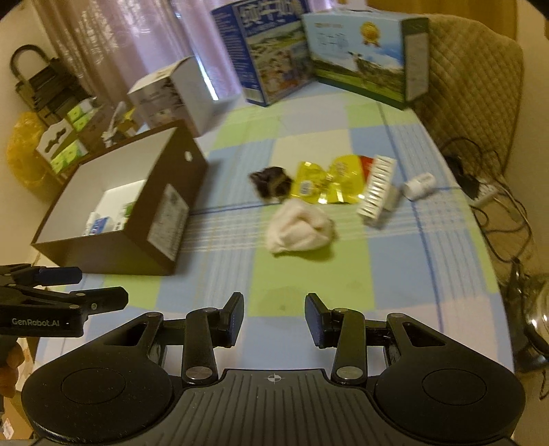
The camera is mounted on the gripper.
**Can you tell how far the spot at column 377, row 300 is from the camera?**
26.3cm.

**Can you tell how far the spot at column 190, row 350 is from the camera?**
6.7cm.

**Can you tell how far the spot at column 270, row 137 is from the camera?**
49.1cm.

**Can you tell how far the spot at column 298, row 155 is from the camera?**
43.8cm.

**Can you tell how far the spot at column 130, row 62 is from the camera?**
122.6cm.

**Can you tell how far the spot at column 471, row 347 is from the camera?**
19.6cm.

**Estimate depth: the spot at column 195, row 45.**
116.5cm.

